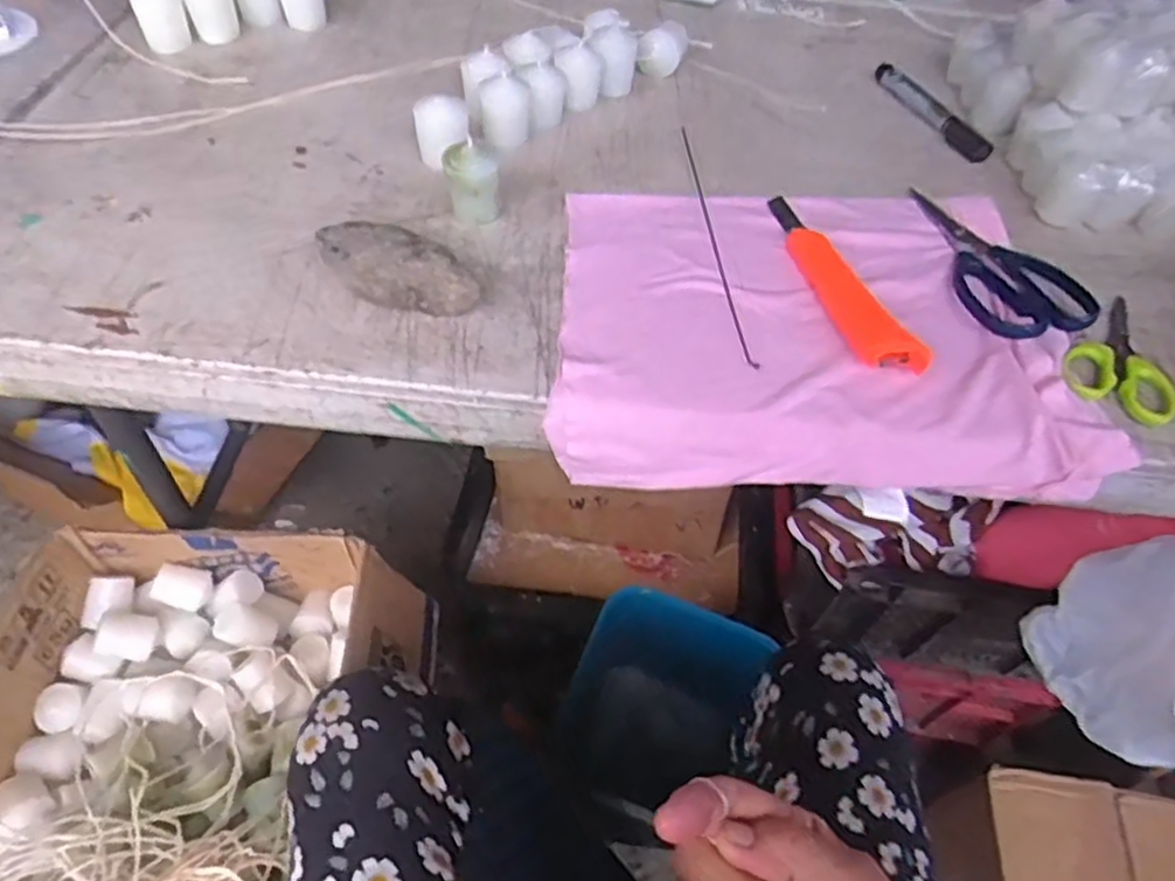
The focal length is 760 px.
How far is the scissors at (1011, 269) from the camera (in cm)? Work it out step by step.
Edge pixels: (910, 196), (1094, 297)
Physical size parallel to the image plane ≈ 14.4 cm
Size in the image = √((1094 − 910)² + (297 − 196)²) = 210 px
Distance from the camera = focal length × physical size / size in the image = 760 × 14.4 / 210 = 52.1 cm
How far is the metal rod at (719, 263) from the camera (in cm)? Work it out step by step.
Edge pixels: (681, 126), (756, 370)
Physical size parallel to the image plane ≈ 18.0 cm
Size in the image = √((756 − 681)² + (370 − 126)²) = 255 px
Distance from the camera = focal length × physical size / size in the image = 760 × 18.0 / 255 = 53.6 cm
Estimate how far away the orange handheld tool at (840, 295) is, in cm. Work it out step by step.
Edge pixels: (768, 200), (925, 371)
Physical size parallel to the image plane ≈ 15.2 cm
Size in the image = √((925 − 768)² + (371 − 200)²) = 232 px
Distance from the camera = focal length × physical size / size in the image = 760 × 15.2 / 232 = 49.8 cm
